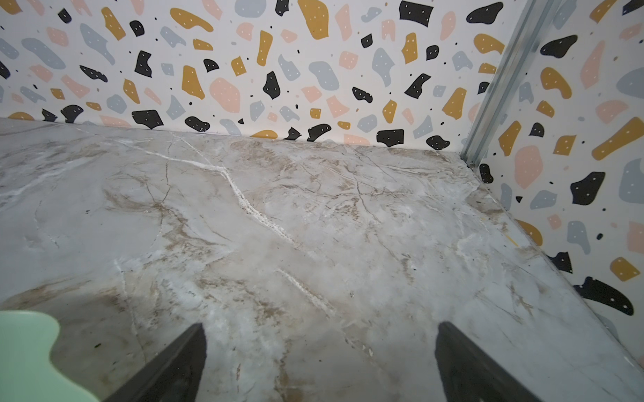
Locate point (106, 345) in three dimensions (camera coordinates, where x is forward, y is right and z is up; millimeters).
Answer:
(172, -158, -100)

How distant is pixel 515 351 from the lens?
18.9 centimetres

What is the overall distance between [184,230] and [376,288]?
0.212 m

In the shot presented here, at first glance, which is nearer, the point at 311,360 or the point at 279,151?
the point at 311,360

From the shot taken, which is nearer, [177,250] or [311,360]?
[311,360]

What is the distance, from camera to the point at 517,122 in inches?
15.60

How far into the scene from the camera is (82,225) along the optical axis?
0.259m

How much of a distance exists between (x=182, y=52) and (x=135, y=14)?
78 millimetres

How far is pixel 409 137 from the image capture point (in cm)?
48.4

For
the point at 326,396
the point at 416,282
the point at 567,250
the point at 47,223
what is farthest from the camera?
the point at 567,250

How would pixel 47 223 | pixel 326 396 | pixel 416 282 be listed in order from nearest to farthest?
pixel 326 396, pixel 416 282, pixel 47 223

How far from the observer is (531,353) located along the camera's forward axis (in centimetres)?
18.9

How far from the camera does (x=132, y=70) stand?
428 mm

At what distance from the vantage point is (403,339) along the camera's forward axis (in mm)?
191

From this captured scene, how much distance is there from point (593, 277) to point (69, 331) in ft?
1.712

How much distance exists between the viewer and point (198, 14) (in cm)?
37.9

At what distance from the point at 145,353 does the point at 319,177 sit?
26.4 centimetres

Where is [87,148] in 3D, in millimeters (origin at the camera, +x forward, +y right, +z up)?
(380, -379, 80)

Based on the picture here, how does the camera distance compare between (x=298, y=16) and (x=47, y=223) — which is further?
(x=298, y=16)

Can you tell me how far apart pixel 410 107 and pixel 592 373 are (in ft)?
1.311

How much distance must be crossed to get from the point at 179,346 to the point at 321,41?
437 mm

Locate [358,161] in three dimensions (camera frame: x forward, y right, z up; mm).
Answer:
(404, 63, 63)

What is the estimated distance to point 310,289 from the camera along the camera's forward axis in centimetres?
21.9
